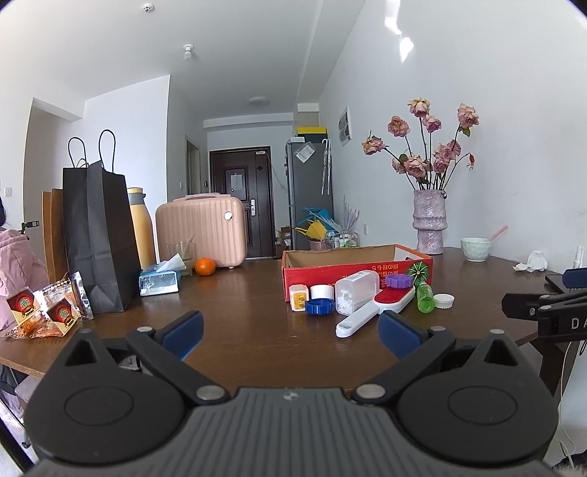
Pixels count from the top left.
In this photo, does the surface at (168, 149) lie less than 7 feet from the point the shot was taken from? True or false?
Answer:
False
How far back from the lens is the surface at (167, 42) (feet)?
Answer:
6
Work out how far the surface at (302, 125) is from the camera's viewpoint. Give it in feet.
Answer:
13
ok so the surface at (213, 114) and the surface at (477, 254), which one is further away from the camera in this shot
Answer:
surface at (213, 114)
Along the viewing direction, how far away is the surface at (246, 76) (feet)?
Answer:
10
